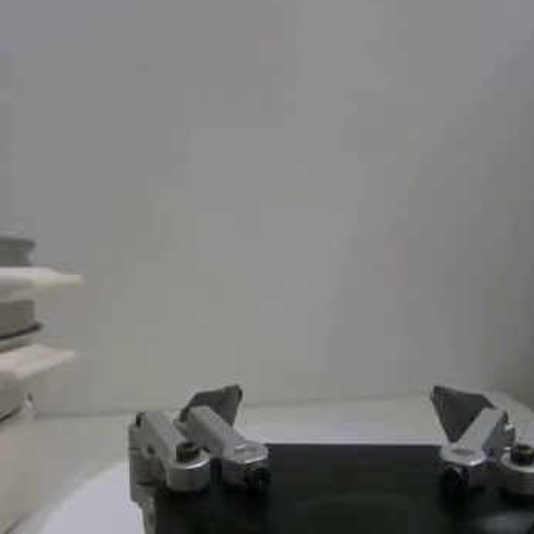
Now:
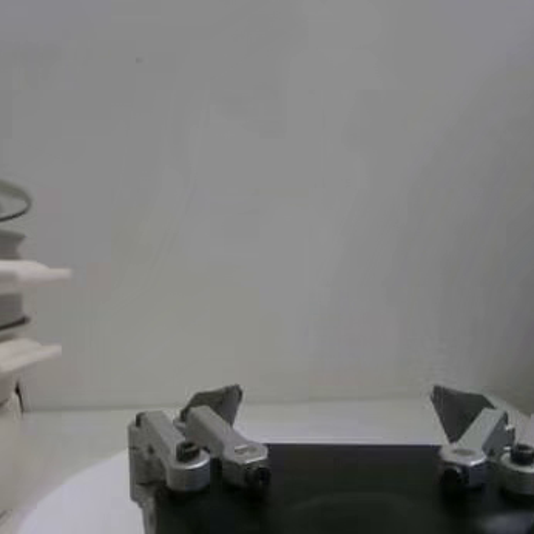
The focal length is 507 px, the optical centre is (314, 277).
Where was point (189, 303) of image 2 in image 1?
[196, 307]
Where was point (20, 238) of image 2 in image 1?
[31, 245]
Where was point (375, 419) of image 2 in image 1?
[385, 419]
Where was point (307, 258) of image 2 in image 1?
[313, 260]
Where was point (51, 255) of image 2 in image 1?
[59, 262]
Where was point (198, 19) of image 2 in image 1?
[200, 25]
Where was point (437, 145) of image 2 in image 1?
[440, 146]
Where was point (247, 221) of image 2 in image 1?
[253, 224]
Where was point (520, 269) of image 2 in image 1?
[526, 267]
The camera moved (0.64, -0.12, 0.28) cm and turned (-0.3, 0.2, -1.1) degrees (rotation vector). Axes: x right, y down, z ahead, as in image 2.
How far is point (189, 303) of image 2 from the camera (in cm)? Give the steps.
Match in image 1: (196, 307)
Lens distortion: small
Corrected for the turn = (196, 307) rotated by (0.3, -0.2, 1.1) degrees = (194, 302)
Shift in x = 194 - 189 = 5 px, too small to triangulate
Depth ≈ 68.1 cm
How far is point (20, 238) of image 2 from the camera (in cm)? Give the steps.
Match in image 1: (31, 245)
Lens distortion: small
Corrected for the turn = (31, 245) rotated by (0.3, -0.2, 1.1) degrees = (29, 237)
Shift in x = 29 - 20 = 9 px, too small to triangulate
Depth ≈ 40.1 cm
